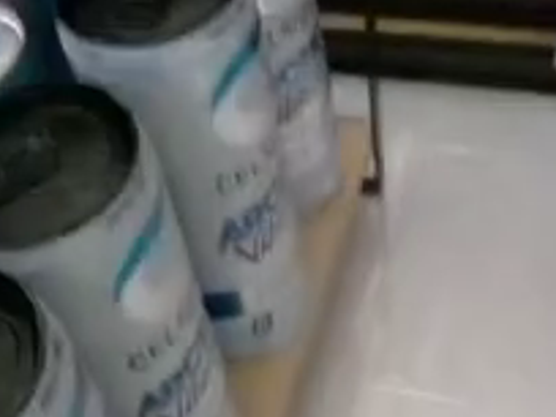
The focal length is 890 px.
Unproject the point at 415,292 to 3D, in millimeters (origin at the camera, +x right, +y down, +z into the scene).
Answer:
(63, 40, 409)

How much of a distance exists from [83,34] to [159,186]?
50 mm

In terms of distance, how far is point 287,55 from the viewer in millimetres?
314

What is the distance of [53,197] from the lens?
0.656 ft

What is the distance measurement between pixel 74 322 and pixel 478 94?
0.334 meters

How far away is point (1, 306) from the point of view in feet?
0.590

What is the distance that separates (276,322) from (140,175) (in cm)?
13.9

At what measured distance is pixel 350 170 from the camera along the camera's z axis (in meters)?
0.403

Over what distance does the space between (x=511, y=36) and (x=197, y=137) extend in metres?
0.308

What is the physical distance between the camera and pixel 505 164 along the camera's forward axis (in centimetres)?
45.2

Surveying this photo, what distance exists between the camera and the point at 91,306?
0.206 meters

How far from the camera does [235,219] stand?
11.02 inches

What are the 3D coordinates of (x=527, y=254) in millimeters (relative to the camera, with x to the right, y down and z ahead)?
(115, 22, 415)

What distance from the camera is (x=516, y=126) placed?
1.537 feet

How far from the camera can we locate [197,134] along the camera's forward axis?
0.247m

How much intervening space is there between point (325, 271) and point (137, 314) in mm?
160

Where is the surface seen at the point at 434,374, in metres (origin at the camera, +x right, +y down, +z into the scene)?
(0.067, 0.072, 0.379)

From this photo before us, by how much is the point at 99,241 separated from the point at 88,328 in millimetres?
25
